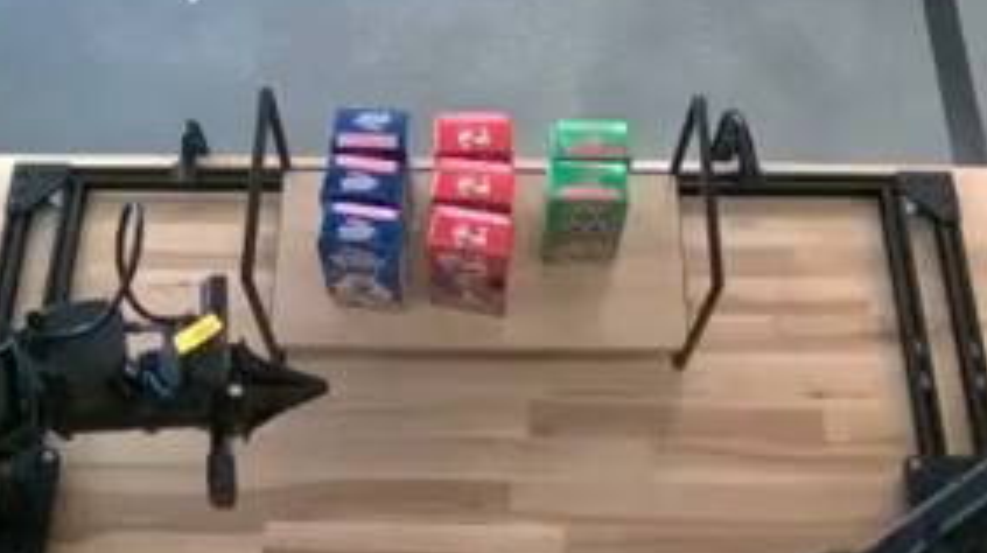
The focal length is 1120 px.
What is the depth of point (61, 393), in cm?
80.8
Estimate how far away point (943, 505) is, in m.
0.668
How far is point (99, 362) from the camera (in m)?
0.776
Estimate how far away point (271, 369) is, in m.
0.891
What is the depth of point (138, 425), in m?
0.864
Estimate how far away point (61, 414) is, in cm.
85.0
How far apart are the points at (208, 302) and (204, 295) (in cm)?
0.8
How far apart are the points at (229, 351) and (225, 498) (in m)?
0.124
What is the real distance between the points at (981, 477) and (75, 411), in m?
0.628
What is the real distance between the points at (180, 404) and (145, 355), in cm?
5.3
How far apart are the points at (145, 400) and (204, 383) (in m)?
0.066
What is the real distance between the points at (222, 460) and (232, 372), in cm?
8.1
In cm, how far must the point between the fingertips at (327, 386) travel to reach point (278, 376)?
4.2
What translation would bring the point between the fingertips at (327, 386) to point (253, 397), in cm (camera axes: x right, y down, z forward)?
-5.3, 0.7, -3.8
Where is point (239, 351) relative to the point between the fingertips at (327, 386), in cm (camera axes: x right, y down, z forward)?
-6.8, -2.8, -1.8
